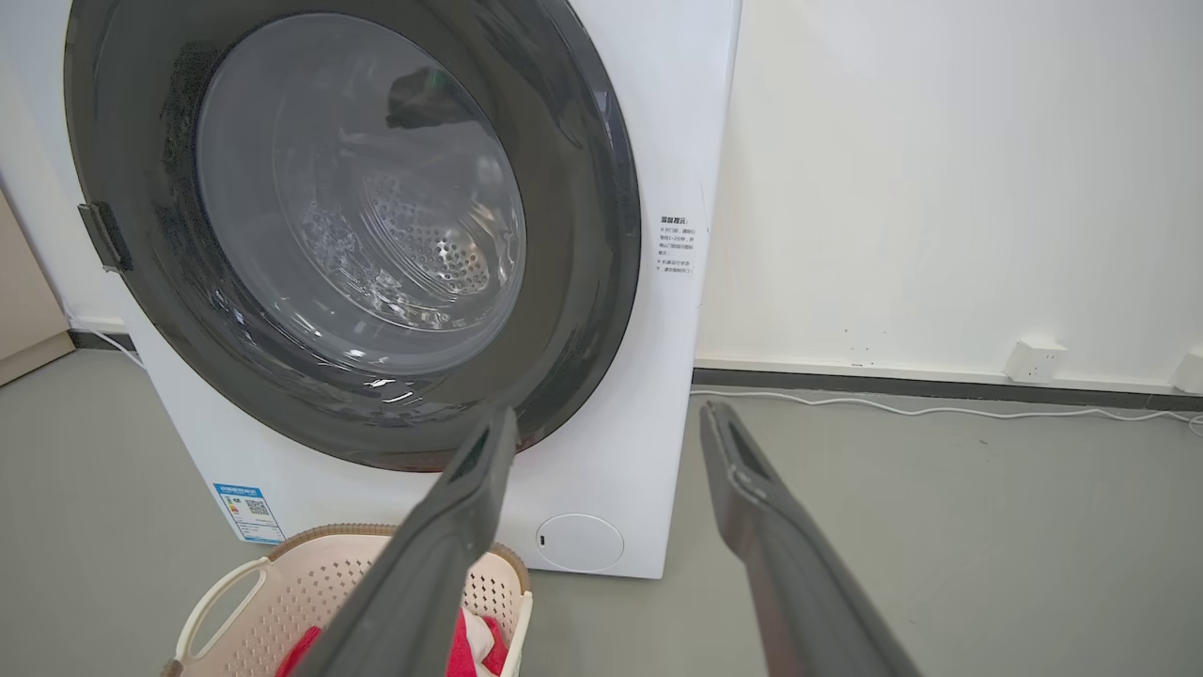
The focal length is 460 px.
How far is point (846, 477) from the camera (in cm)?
75.4
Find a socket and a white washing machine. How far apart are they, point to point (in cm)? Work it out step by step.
Socket: at (1038, 355), depth ≈ 89.1 cm
White washing machine: at (398, 180), depth ≈ 40.6 cm
Difference in the image plane ≈ 106.5 cm
Depth difference = 89.1 - 40.6 = 48.5 cm
Total distance = √(difference in the image plane² + depth difference²) = √(106.5² + 48.5²) = 117.0 cm
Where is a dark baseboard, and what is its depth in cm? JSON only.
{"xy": [708, 377], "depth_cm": 99.2}
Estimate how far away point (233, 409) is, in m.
0.516
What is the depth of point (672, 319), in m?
0.412
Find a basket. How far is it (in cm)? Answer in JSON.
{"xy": [311, 572], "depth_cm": 51.2}
